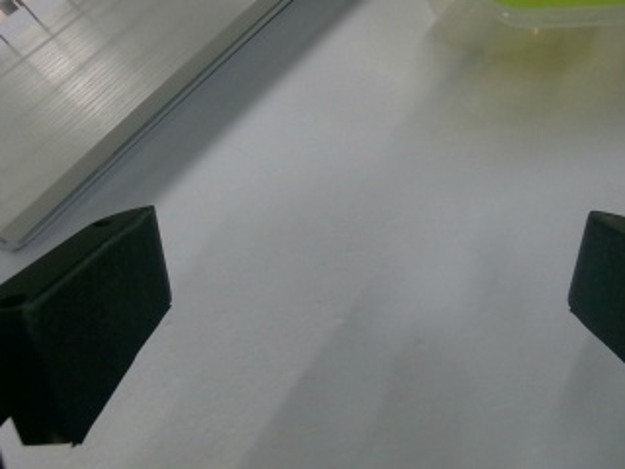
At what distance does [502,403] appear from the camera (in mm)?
118

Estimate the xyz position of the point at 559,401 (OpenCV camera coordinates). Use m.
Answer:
(0.070, 0.047, 0.115)

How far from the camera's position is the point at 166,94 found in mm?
222

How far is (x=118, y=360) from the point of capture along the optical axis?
7.7 cm

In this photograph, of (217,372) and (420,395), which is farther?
(217,372)

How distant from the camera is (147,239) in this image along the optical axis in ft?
0.29

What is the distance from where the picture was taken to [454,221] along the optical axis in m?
0.15

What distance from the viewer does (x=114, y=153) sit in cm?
21.6

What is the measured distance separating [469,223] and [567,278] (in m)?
0.04

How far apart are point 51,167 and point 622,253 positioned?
22.9 cm

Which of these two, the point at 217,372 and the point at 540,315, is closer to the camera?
the point at 540,315

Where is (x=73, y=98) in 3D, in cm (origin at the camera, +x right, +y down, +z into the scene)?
(-12.9, -7.3, 23.6)

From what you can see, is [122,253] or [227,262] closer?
[122,253]

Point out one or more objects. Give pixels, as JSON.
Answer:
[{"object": "bowl", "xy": [561, 12]}]

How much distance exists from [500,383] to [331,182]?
0.10 meters

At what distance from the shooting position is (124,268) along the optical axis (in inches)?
3.18

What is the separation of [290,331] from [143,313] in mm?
71

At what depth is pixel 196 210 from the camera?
0.19m
